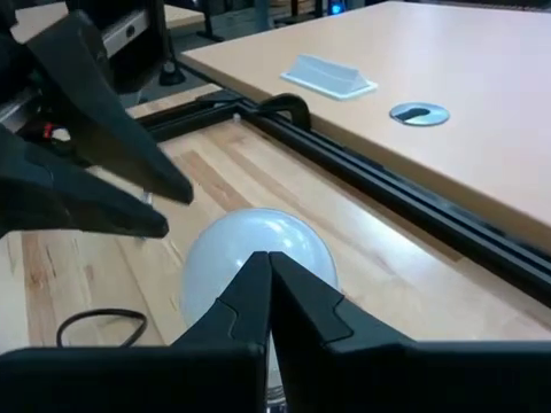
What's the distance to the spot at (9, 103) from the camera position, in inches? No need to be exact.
5 inches from the camera.

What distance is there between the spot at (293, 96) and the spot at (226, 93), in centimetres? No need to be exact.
Straight line: 14 centimetres.

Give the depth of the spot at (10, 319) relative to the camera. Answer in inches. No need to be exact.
It's about 12 inches away.

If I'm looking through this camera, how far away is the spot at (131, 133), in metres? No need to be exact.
About 0.13 metres from the camera.

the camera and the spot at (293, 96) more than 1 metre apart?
No.

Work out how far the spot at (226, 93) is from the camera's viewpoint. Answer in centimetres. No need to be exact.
63 centimetres, roughly.

